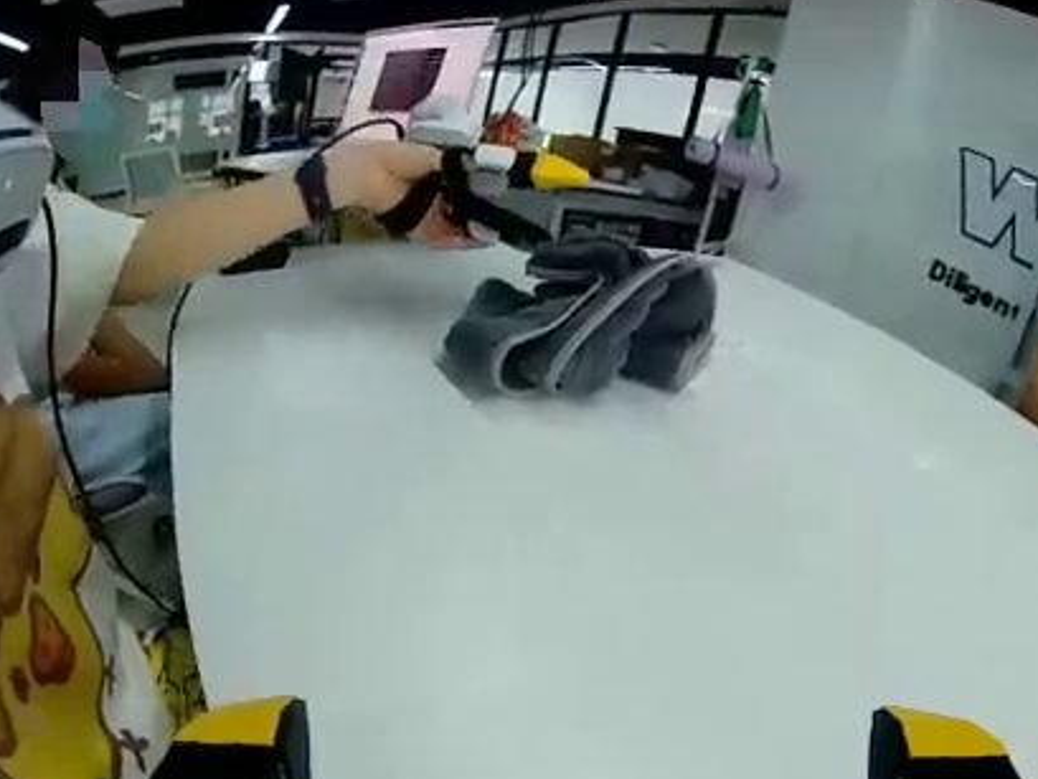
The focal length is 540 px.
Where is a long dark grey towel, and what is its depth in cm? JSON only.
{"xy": [607, 310], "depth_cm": 40.8}
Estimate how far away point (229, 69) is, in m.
3.288
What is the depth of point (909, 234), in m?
2.049
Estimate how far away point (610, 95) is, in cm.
367.1
